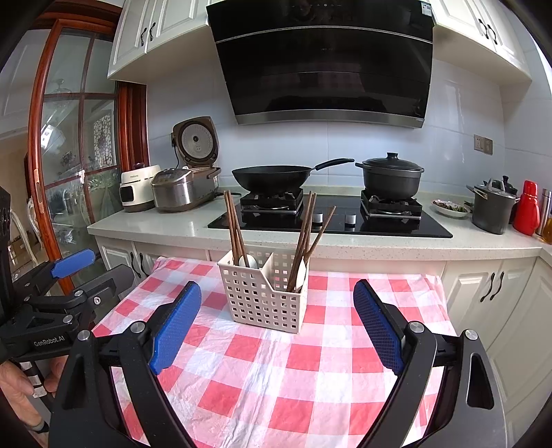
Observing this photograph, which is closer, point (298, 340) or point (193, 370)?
point (193, 370)

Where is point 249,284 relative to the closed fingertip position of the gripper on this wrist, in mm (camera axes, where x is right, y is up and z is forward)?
(-48, -60, 223)

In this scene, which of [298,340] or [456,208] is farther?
[456,208]

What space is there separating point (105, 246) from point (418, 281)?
50.75 inches

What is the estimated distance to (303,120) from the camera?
37.45 inches

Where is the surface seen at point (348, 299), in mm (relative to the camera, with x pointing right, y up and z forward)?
(164, -166, 453)

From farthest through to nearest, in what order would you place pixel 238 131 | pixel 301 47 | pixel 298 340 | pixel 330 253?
pixel 238 131 > pixel 301 47 > pixel 330 253 > pixel 298 340

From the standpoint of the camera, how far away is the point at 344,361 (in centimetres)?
30.1

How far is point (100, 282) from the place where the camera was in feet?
0.333

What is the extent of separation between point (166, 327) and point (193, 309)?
1.14 inches

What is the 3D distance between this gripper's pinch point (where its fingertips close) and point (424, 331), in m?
0.088

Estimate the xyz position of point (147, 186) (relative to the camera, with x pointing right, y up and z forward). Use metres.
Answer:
(-0.658, 0.212, 0.927)

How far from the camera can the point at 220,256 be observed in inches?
24.96

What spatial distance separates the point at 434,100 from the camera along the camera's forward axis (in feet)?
2.413

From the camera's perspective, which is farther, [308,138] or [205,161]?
[205,161]

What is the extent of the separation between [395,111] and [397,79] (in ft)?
0.511

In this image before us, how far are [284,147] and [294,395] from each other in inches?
40.26

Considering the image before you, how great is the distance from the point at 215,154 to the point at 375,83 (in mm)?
843

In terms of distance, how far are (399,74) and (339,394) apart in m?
1.033

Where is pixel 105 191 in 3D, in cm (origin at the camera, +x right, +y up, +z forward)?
(-125.6, 26.7, 116.6)

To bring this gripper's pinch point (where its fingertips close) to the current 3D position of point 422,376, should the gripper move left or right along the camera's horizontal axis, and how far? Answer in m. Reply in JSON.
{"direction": "right", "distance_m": 0.049}

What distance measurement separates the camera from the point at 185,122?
3.068 feet

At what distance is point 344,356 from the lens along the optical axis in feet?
1.019

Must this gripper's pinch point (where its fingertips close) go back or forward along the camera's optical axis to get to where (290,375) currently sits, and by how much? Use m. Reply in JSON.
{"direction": "forward", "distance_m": 0.156}

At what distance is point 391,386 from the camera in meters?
0.231

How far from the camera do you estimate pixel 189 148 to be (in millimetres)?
1036

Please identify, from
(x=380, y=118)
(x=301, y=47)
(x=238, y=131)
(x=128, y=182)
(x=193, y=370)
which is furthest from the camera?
(x=238, y=131)
